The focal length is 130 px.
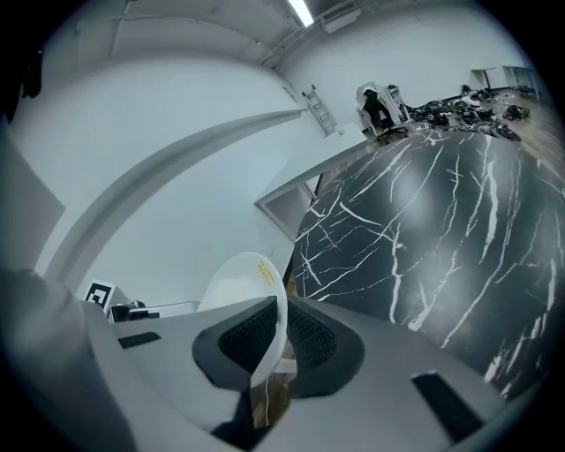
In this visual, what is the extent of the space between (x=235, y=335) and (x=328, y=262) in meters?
0.264

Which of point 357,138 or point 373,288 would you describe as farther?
point 357,138

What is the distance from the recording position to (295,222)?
61.06 inches

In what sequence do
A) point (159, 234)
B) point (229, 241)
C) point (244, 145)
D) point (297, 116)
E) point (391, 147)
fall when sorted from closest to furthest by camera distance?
point (391, 147)
point (159, 234)
point (229, 241)
point (244, 145)
point (297, 116)

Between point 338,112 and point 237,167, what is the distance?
3646mm

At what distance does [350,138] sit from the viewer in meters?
0.727

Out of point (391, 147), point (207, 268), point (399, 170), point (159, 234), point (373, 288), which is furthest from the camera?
point (207, 268)

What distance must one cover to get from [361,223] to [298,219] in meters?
1.324

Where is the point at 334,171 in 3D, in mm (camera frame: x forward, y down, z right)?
(2343, -1052, 952)

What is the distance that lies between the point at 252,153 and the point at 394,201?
4.758 feet

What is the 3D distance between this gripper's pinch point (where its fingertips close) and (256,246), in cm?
103.0

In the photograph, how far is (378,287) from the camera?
7.23 inches

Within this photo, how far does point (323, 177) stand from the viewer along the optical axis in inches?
95.91

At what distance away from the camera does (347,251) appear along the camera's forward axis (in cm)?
27.7

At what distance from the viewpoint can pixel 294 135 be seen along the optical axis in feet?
7.123

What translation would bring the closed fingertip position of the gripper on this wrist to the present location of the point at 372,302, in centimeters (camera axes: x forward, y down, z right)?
(6.7, 6.8, 15.0)

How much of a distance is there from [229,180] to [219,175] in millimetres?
93

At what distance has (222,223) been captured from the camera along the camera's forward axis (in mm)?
938

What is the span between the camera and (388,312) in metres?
0.147

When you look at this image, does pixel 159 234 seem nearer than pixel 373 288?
No

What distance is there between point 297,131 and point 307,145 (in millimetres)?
351

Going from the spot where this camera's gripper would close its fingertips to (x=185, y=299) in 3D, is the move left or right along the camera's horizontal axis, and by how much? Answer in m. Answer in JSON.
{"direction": "left", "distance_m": 0.585}

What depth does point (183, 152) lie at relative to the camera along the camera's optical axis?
800 mm

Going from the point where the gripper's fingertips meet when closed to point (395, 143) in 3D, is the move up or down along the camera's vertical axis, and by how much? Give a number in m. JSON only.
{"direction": "up", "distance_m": 0.411}

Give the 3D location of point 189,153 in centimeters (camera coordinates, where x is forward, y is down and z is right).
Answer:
(84.0, -58.1, -74.4)

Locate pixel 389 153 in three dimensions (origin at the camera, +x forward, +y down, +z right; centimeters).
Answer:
(39.9, -28.8, 41.2)

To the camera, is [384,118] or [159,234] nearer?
[159,234]
